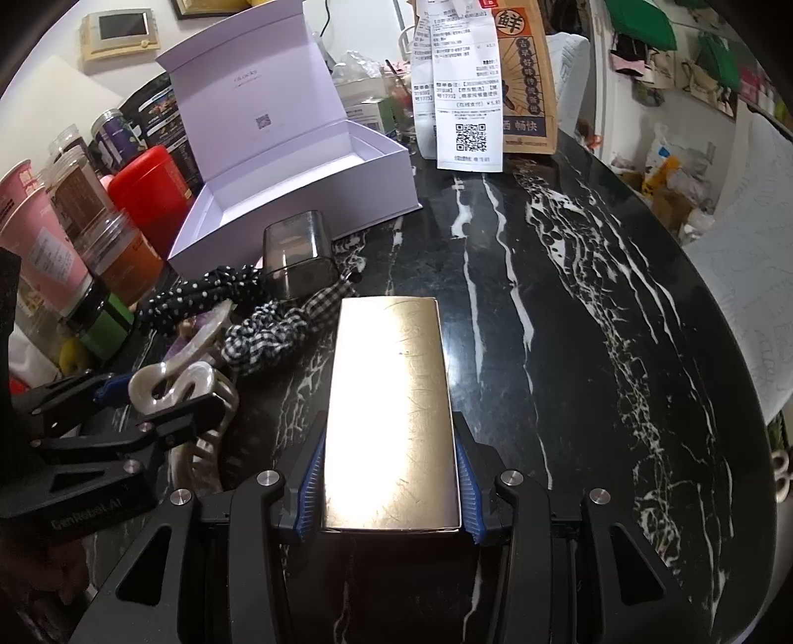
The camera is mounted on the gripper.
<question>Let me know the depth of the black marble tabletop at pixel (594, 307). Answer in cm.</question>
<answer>Maybe 15.7 cm.</answer>
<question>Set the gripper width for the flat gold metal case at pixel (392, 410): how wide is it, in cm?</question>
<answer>The flat gold metal case at pixel (392, 410): about 4.3 cm.</answer>
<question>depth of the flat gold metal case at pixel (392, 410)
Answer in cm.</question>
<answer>Its depth is about 10.4 cm.</answer>
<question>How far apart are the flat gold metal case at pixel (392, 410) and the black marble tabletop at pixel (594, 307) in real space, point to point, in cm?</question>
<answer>14.3 cm</answer>
